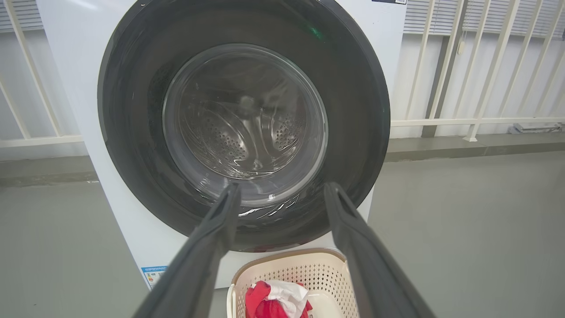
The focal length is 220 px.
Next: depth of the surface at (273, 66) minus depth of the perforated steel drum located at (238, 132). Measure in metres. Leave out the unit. -0.088
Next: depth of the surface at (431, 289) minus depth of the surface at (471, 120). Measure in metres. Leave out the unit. -0.783
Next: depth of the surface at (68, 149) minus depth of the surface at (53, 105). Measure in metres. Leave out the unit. 0.155
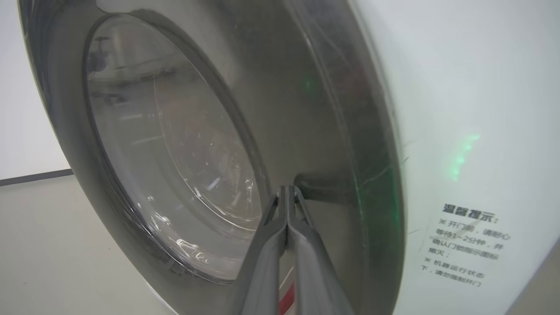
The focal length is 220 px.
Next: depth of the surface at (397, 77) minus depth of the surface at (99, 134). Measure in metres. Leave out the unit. -0.176
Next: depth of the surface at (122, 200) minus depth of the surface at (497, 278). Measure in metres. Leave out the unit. 0.206
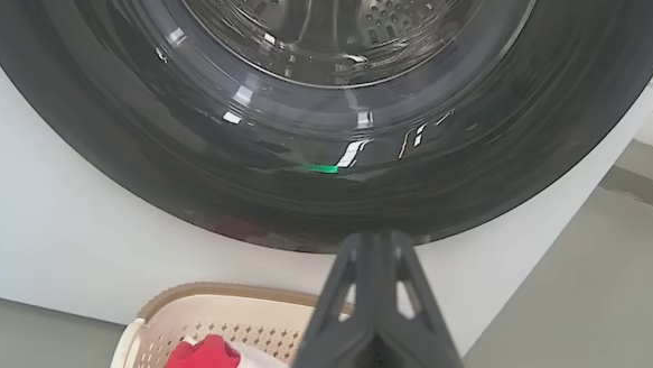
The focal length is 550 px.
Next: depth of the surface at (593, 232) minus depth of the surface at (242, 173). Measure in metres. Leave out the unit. 0.727
